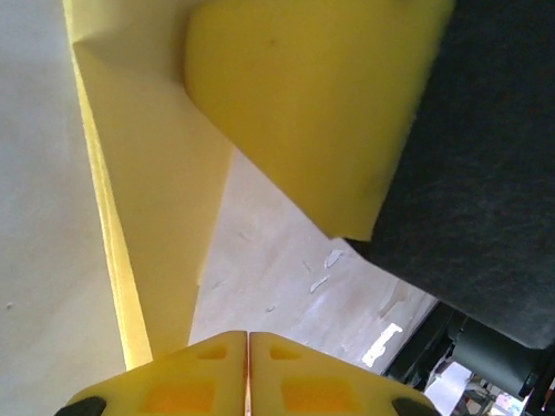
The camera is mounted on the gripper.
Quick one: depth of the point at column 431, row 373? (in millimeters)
316 millimeters
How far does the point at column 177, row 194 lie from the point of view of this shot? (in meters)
0.081 meters
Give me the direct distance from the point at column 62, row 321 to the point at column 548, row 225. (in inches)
2.9 inches
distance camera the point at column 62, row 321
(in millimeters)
74 millimeters
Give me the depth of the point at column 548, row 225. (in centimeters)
5.3 centimeters
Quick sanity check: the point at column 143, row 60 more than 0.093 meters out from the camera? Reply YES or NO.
NO
